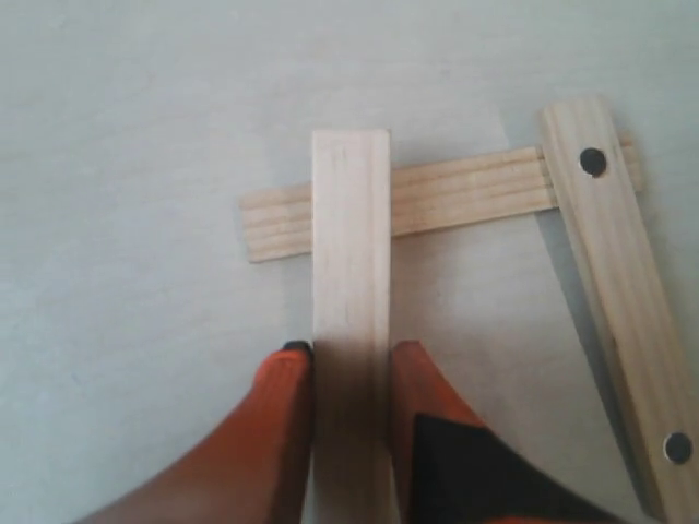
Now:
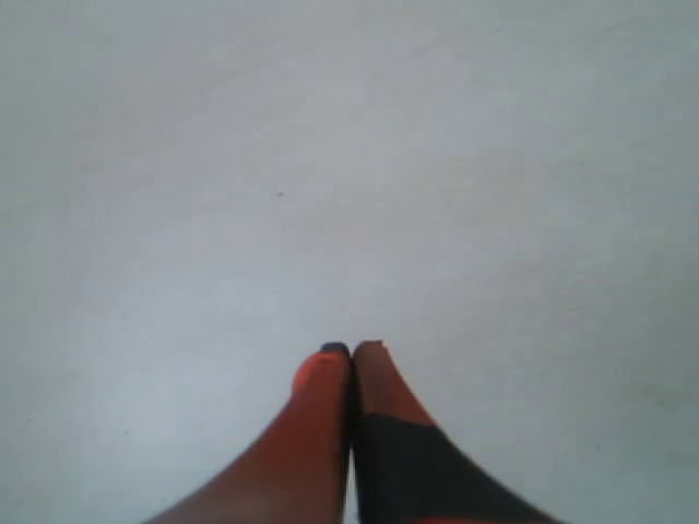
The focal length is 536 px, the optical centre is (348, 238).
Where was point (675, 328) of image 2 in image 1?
[138, 428]
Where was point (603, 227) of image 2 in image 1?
[39, 260]
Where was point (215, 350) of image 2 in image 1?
out of view
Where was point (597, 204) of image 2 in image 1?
[34, 220]
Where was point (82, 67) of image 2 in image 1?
out of view
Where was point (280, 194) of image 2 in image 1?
out of view
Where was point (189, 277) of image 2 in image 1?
out of view
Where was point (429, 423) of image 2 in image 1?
on the gripper
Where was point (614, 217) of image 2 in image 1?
[59, 243]
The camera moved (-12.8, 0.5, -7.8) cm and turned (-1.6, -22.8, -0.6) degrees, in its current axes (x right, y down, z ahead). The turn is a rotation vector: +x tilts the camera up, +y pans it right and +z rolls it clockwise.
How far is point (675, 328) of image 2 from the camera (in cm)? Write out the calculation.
Same point in image 1: (138, 428)
Lens distortion: small
Without the rotation = (138, 428) rotated by (1.6, 22.8, 0.6) degrees = (360, 398)
Parallax in x = 360 - 675 = -315 px
Pixels from centre = 360 - 348 = 12 px
Depth = (focal length * move right - pixels from centre * move ahead) / parallax = (536 * (-12.8) - 12 * (-7.8)) / (-315) = (-6860.8 - (-93.6)) / (-315) = -6767.2 / (-315) = 21.5 cm
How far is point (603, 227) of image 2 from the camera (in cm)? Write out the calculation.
Same point in image 1: (39, 260)
Lens distortion: small
Without the rotation = (39, 260) rotated by (1.6, 22.8, 0.6) degrees = (281, 241)
Parallax in x = 281 - 603 = -322 px
Pixels from centre = 281 - 348 = -67 px
Depth = (focal length * move right - pixels from centre * move ahead) / parallax = (536 * (-12.8) - (-67) * (-7.8)) / (-322) = (-6860.8 - 522.6) / (-322) = -7383.4 / (-322) = 22.9 cm
